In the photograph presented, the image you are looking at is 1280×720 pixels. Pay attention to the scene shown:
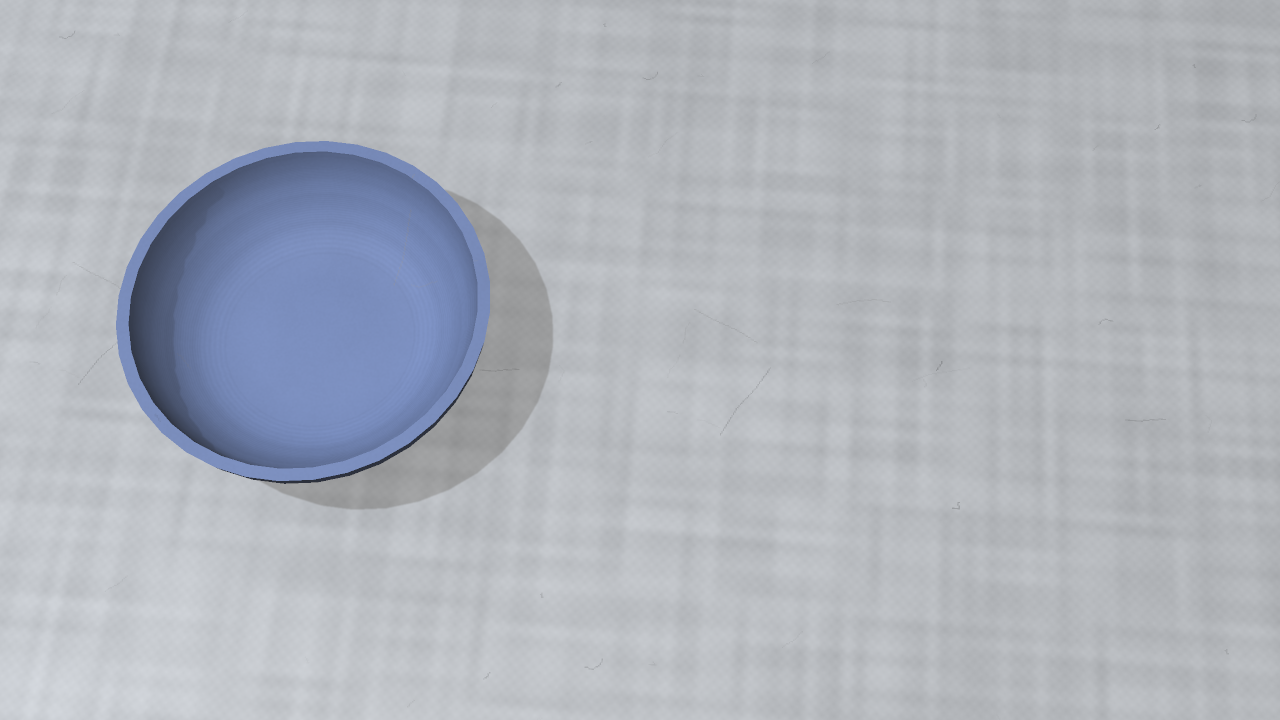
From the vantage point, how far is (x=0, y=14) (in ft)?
1.47

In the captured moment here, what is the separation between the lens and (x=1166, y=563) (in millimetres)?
386

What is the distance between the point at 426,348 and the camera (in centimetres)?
40.3

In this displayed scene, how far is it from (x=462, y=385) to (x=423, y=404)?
0.02 m

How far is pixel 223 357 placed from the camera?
403 millimetres

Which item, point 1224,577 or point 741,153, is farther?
point 741,153

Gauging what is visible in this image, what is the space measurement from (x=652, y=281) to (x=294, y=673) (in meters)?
0.13

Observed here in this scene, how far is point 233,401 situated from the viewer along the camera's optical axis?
1.305ft

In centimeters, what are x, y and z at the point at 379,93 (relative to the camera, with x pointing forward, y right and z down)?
(43.8, -7.1, -7.2)

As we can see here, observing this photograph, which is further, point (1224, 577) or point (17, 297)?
point (17, 297)

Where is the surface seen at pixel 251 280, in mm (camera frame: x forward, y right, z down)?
(411, -99, -20)

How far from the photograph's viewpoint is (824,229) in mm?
421

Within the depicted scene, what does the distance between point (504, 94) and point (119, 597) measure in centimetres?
16.4

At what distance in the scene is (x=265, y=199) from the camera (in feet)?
1.34

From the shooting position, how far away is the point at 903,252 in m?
0.42

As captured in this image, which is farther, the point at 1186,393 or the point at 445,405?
the point at 1186,393

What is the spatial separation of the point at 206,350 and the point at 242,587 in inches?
2.39
